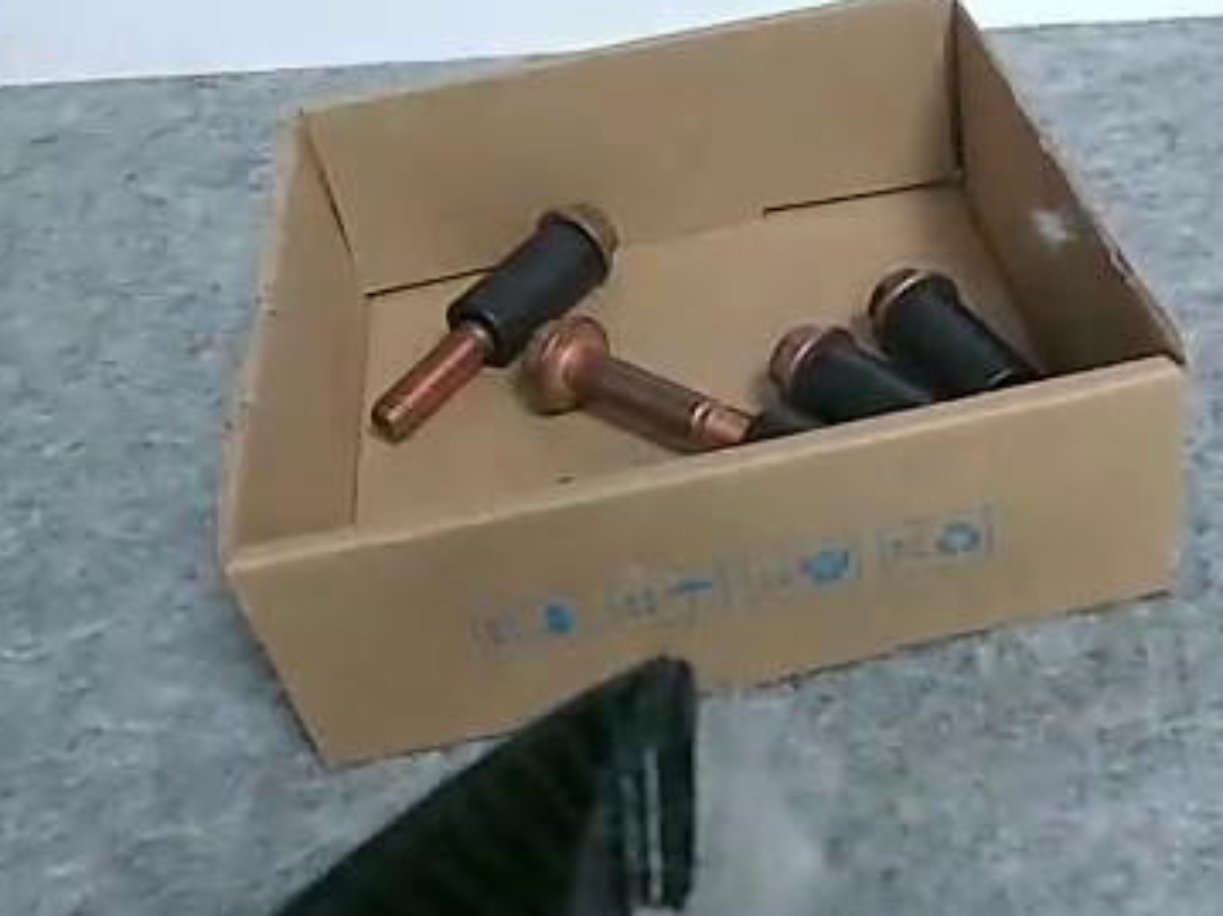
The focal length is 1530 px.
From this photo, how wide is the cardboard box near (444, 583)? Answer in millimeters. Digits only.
153
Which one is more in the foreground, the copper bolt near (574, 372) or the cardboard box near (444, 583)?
cardboard box
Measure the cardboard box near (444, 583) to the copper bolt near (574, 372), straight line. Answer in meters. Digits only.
0.089
